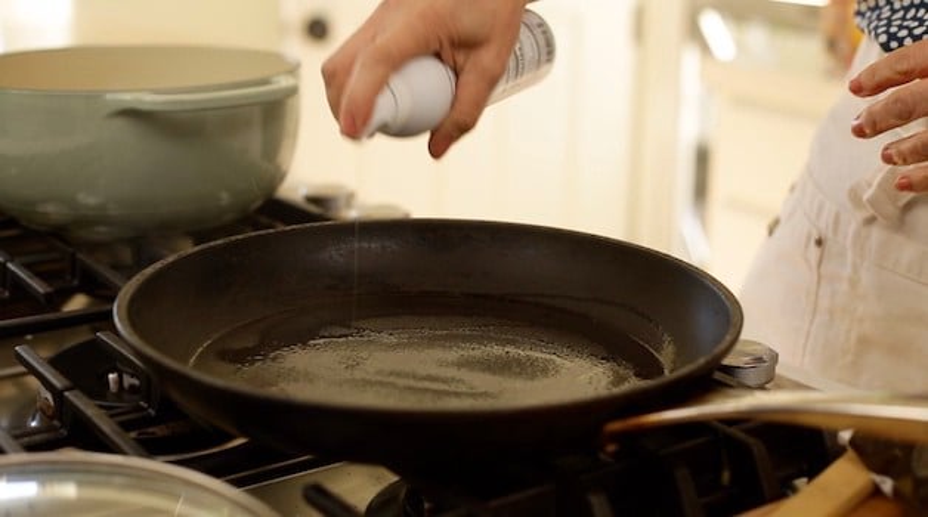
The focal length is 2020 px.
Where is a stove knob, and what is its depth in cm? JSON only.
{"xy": [751, 364], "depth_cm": 106.2}
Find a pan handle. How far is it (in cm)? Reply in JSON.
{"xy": [204, 98], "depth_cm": 125.5}
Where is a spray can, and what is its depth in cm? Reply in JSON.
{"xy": [438, 83], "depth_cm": 110.3}
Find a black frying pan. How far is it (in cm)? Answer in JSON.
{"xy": [424, 334], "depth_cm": 110.5}
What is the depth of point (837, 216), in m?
1.395
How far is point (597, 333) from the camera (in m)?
1.113
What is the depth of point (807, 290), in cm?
143.7
